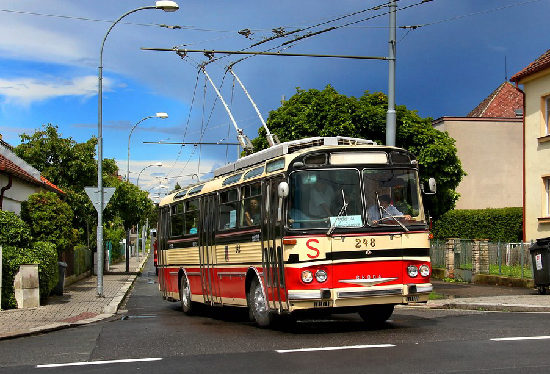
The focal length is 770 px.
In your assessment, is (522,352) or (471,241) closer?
(522,352)

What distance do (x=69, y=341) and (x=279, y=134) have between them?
50.6ft

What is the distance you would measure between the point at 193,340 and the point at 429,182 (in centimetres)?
441

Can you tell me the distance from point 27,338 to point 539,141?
20039 millimetres

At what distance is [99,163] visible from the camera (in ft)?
73.4

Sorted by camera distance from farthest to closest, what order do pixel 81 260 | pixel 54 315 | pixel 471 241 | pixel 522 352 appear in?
pixel 81 260, pixel 471 241, pixel 54 315, pixel 522 352

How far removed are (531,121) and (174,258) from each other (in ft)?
51.3

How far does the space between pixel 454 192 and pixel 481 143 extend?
12.6 metres

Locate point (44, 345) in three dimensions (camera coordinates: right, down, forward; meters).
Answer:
(-3.51, 2.41, 11.70)

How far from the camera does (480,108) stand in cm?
4925

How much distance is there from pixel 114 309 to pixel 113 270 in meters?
30.4

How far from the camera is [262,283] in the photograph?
502 inches

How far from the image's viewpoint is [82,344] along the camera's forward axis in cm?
1155

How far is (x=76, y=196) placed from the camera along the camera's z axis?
35955 mm

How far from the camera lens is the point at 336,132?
2561 centimetres

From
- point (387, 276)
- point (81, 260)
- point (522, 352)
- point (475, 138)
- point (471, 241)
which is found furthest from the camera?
point (475, 138)

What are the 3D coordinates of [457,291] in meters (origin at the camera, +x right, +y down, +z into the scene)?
(5.10, 2.91, 21.57)

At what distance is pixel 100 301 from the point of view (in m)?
20.7

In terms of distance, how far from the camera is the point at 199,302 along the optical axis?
54.3ft

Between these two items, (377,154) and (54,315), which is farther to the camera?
(54,315)

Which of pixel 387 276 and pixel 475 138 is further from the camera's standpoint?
pixel 475 138

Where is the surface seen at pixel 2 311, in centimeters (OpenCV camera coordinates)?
(-604, 276, 1698)

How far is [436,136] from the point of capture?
98.8 ft
